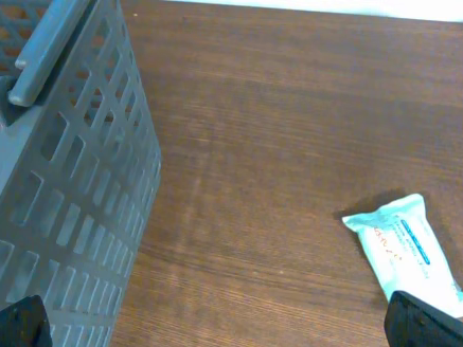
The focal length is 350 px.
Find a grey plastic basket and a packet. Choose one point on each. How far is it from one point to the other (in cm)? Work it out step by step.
Grey plastic basket: at (40, 236), depth: about 19.0 cm
Packet: at (401, 244), depth: about 34.0 cm
Difference across the image: about 28.1 cm
Depth difference = 34.0 - 19.0 = 15.0 cm
Total distance = sqrt(difference across the image^2 + depth difference^2) = sqrt(28.1^2 + 15.0^2) = 31.9 cm
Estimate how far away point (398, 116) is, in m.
0.434
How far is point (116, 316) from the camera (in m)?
0.365
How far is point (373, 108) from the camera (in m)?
0.444
